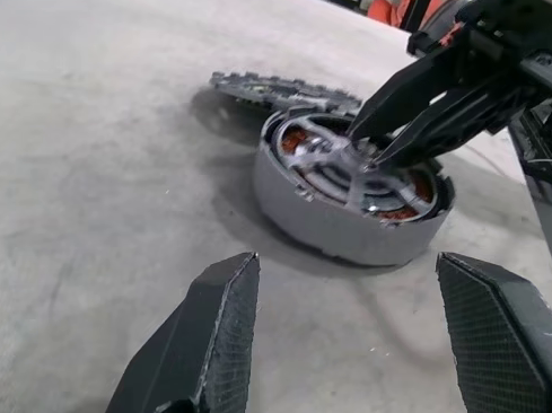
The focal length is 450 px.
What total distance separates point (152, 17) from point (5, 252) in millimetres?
258

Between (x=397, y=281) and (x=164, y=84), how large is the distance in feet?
0.572

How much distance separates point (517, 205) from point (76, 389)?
252mm

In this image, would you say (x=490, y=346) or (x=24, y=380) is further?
(x=24, y=380)

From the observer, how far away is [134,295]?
0.455 feet

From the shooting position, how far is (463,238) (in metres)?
0.212

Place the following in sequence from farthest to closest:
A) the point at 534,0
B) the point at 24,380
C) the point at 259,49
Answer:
the point at 259,49, the point at 534,0, the point at 24,380

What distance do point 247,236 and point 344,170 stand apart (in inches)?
2.08

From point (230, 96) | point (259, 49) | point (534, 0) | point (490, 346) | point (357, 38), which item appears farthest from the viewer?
point (357, 38)

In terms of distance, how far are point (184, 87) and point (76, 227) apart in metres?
0.134

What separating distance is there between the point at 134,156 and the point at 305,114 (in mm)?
83

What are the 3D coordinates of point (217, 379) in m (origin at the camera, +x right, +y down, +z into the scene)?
(-0.009, 0.027, 0.068)

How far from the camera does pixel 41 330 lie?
4.81 inches

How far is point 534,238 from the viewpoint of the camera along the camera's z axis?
0.764 feet

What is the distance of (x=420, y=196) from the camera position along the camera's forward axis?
7.39 inches

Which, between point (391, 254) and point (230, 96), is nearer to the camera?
point (391, 254)

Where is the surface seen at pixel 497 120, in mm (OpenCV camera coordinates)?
(105, -41, 205)

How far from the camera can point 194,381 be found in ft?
0.203

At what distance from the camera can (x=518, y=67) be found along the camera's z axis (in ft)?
0.624

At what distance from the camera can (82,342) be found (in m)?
0.122

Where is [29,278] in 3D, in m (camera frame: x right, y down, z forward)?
(-0.074, 0.022, 0.135)

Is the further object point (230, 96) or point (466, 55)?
point (230, 96)

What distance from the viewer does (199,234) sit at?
0.169 metres
